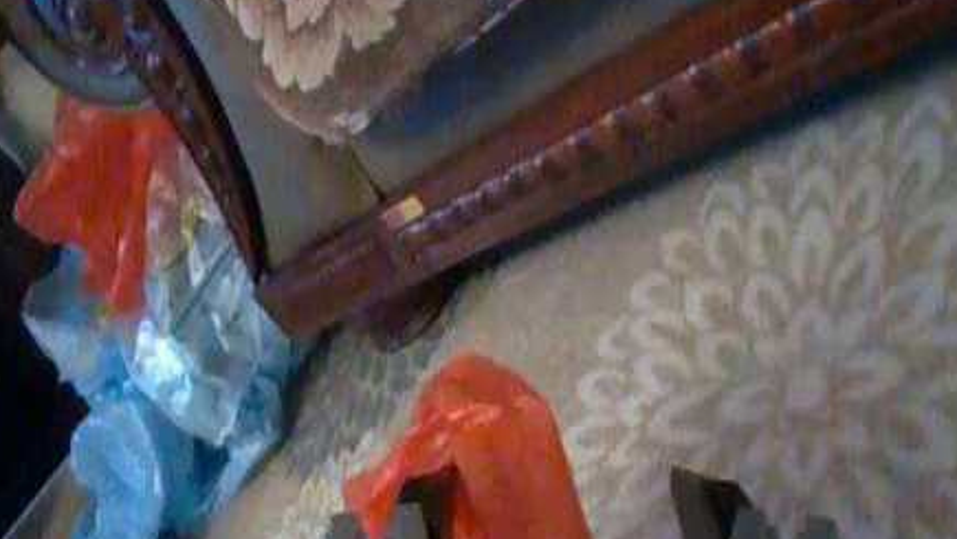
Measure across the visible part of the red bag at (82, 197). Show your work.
True size ~ 17.2 cm
Edge pixels: (26, 185), (144, 212)
Size in pixels = sqrt((144 - 26)**2 + (212 - 185)**2) = 121 px
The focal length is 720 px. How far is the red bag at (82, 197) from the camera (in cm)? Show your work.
Depth = focal length * true size / size in pixels = 720 * 17.2 / 121 = 102.3 cm
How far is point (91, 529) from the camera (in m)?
1.085
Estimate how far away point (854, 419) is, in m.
0.483
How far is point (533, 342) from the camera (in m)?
0.767
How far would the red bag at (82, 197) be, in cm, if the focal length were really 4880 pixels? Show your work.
Depth = focal length * true size / size in pixels = 4880 * 17.2 / 121 = 693.7 cm
